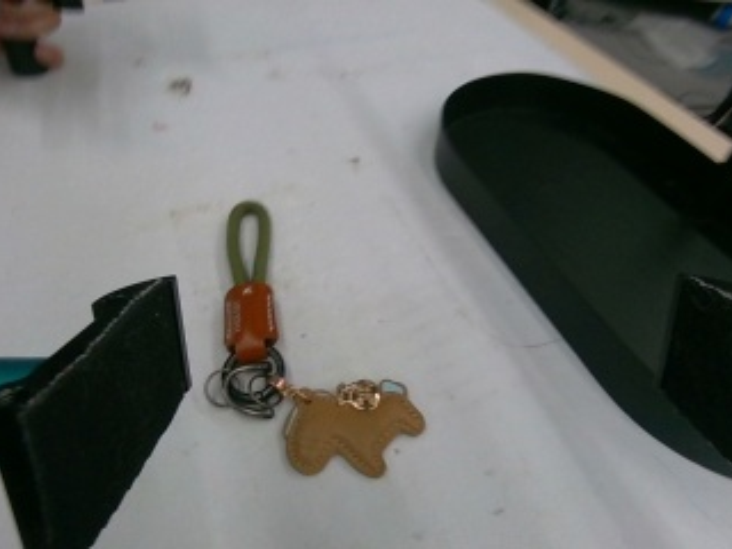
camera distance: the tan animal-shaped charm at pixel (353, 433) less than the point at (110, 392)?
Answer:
No
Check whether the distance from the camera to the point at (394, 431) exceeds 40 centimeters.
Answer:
No
